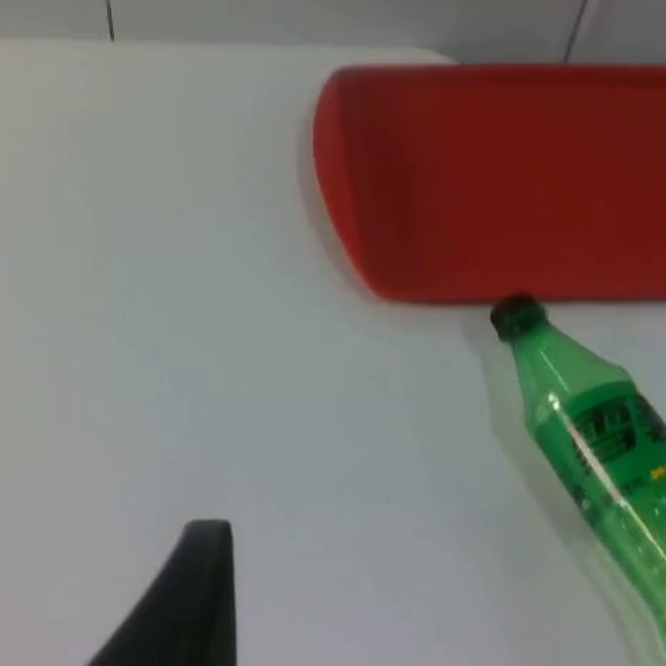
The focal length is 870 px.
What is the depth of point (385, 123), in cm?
68.9
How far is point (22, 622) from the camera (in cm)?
43.1
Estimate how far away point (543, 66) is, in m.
0.735
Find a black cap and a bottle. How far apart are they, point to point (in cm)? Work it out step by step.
Black cap: at (516, 315), depth ≈ 52.6 cm
Bottle: at (638, 488), depth ≈ 43.2 cm
Offset in the image plane ≈ 9.3 cm
Depth offset = 52.6 − 43.2 = 9.4 cm
Straight-line distance = √(offset in the image plane² + depth offset²) = √(9.3² + 9.4²) = 13.2 cm
